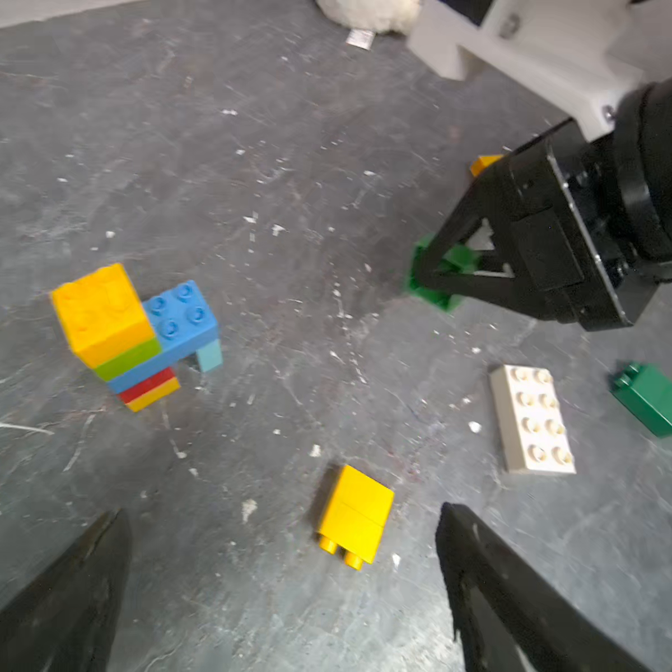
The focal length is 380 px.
If the image were flipped top-to-bottom, would the yellow brick seen at 356,514 lie to the left or right of the white brick seen at 533,428? Answer: Left.
If the arm swaps the places of the yellow brick seen at 356,514 and the white brick seen at 533,428, which way does the white brick seen at 533,428 travel in the image, left or right? Answer: Left.
